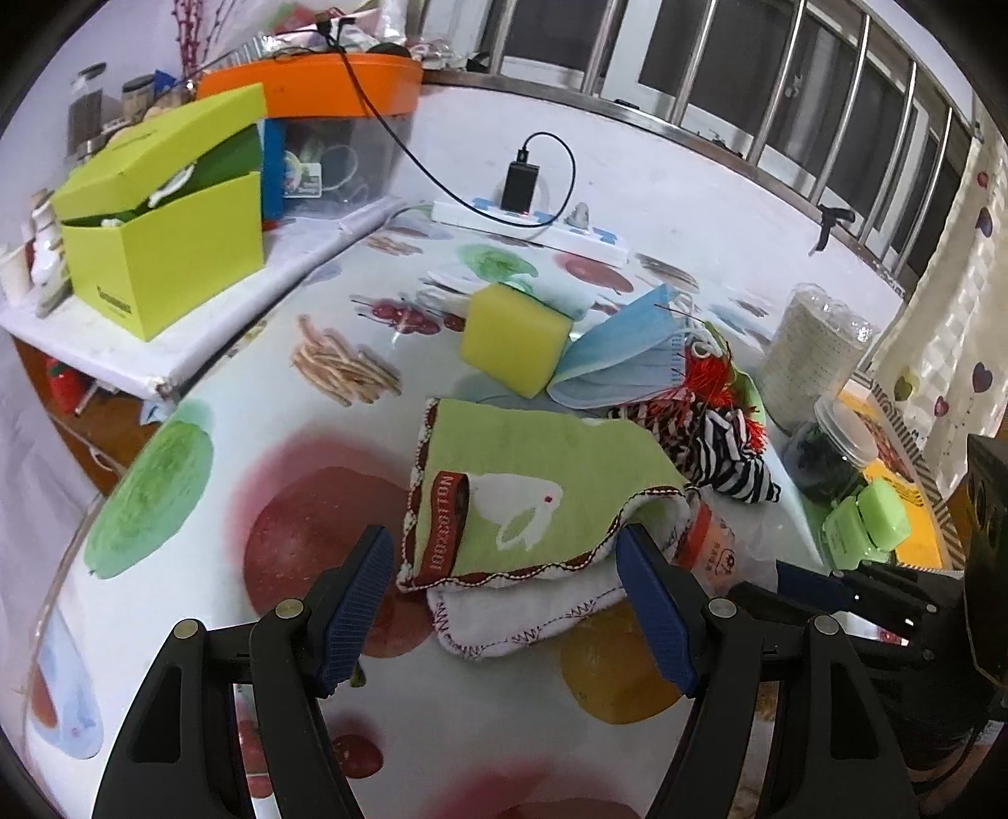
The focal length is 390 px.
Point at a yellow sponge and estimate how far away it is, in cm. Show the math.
Pixel: (512, 339)
Opposite edges: (468, 314), (557, 363)
Apparent size = √((557 − 468)² + (363 − 314)²) = 102 px
Physical size ≈ 5.9 cm
Distance = focal length × physical size ÷ apparent size = 390 × 5.9 ÷ 102 = 22.6 cm
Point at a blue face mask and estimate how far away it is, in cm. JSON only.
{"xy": [631, 356], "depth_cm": 19.8}
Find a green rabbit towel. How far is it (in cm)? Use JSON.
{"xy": [516, 496], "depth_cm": 14.7}
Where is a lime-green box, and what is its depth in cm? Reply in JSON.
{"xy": [197, 257], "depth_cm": 21.1}
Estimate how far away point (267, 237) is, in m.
0.346
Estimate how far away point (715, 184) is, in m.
0.440
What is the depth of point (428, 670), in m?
0.117
